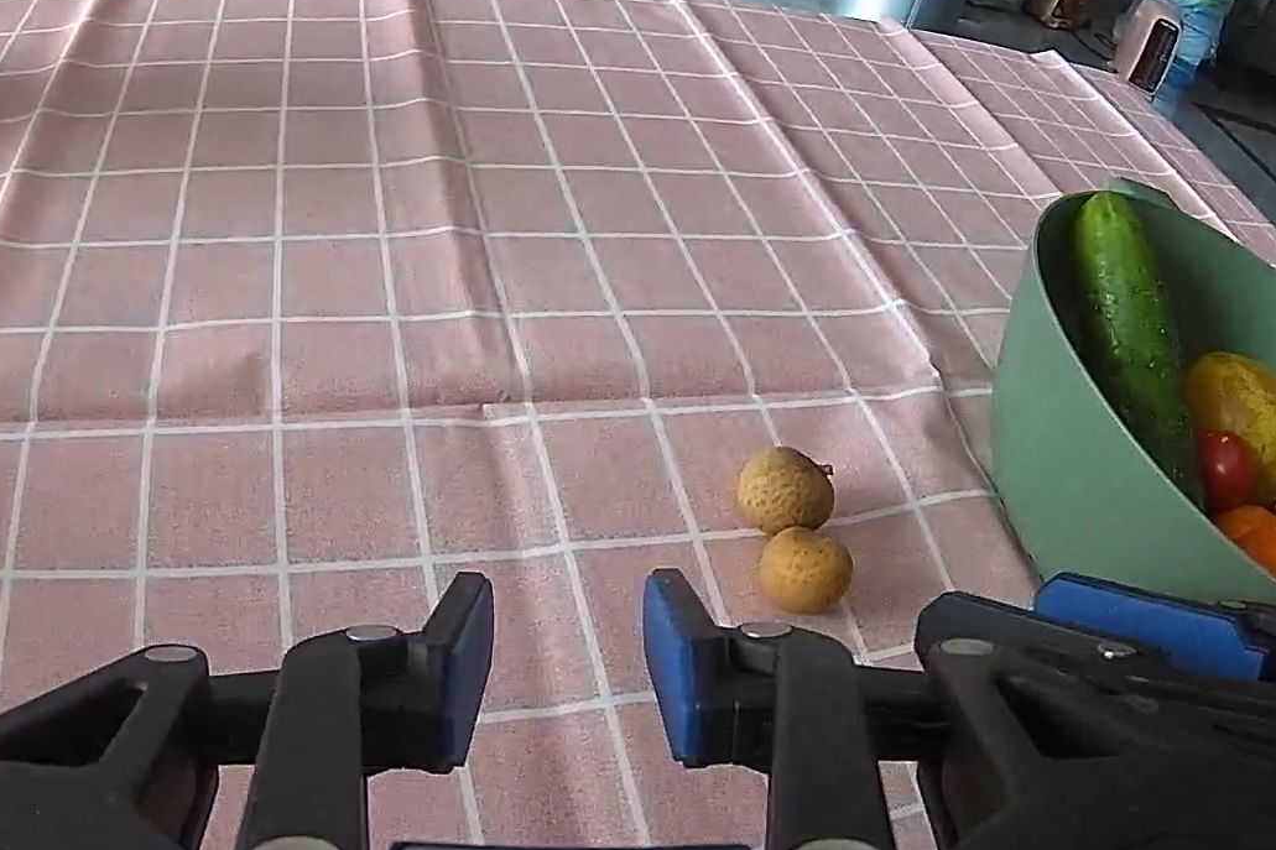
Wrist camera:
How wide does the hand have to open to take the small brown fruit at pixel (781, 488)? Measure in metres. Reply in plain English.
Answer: The estimated width of the small brown fruit at pixel (781, 488) is 0.028 metres.
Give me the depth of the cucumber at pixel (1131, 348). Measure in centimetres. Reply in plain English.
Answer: Seen from the camera, the cucumber at pixel (1131, 348) lies at a depth of 26.6 centimetres.
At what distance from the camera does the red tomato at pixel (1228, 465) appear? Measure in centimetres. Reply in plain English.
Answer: From the viewpoint of this photo, the red tomato at pixel (1228, 465) is 25.9 centimetres away.
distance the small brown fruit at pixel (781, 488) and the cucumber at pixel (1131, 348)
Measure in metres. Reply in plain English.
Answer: Measured in 3D, the distance from the small brown fruit at pixel (781, 488) to the cucumber at pixel (1131, 348) is 0.134 metres.
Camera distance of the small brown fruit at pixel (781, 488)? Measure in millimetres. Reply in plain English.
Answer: In camera coordinates, the small brown fruit at pixel (781, 488) has a depth of 254 millimetres.
